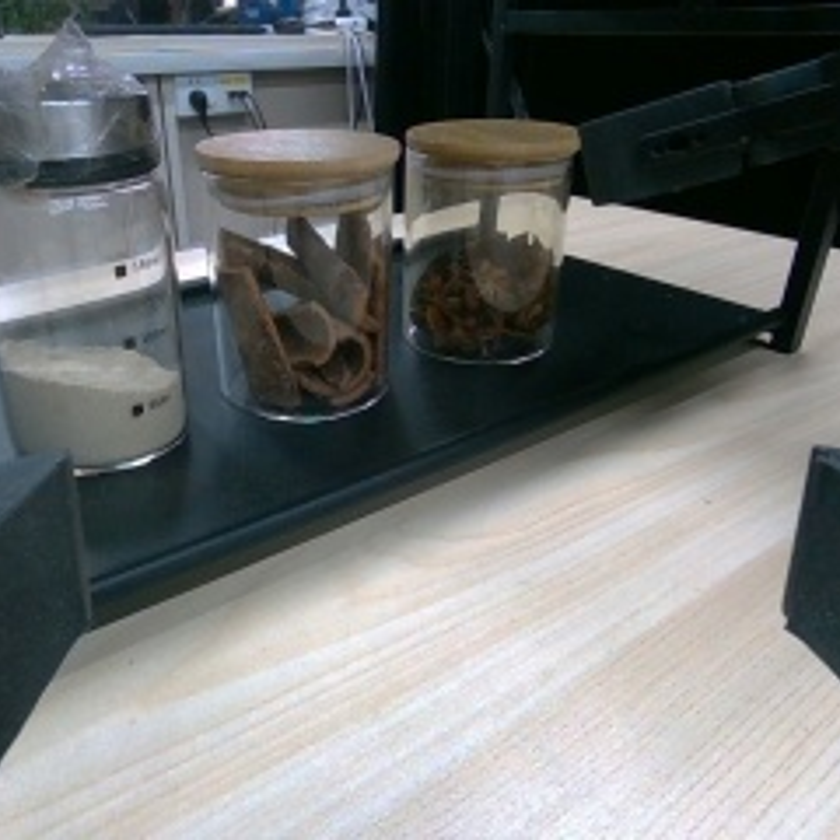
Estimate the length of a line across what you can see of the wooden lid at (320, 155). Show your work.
True size ~ 6.2 cm
Edge pixels: (197, 155), (397, 155)
Size in the image = 397 - 197 = 200 px
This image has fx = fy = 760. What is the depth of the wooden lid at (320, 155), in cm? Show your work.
Depth = focal length * true size / size in the image = 760 * 6.2 / 200 = 23.6 cm
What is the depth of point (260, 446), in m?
0.251
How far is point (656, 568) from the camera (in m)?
0.209
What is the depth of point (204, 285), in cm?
38.2
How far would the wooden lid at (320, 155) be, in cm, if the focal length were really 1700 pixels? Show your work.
Depth = focal length * true size / size in the image = 1700 * 6.2 / 200 = 52.7 cm
